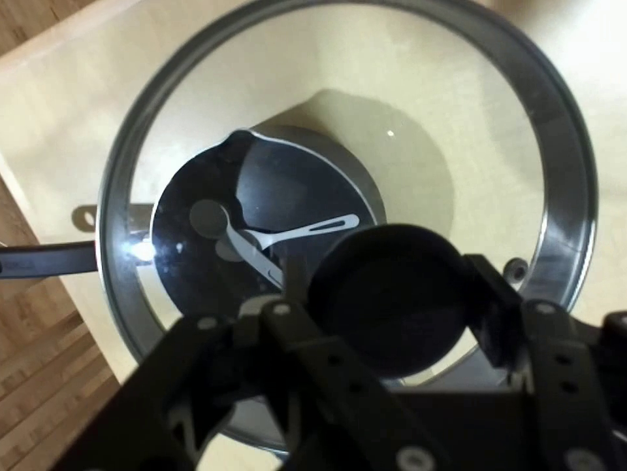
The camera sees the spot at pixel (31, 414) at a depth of 70 centimetres.
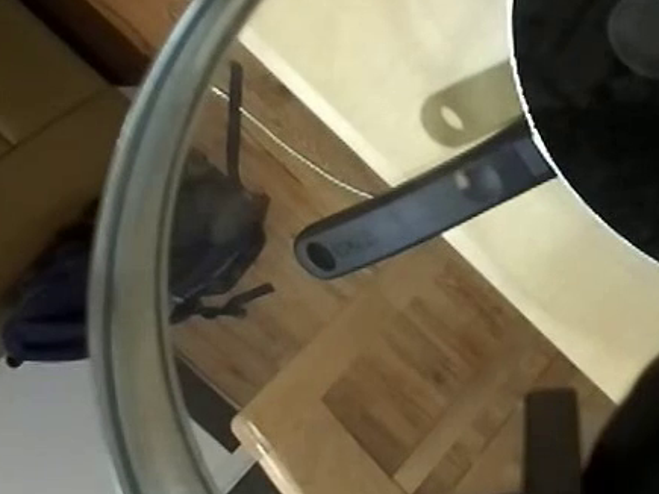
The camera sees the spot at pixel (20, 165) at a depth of 204 centimetres.
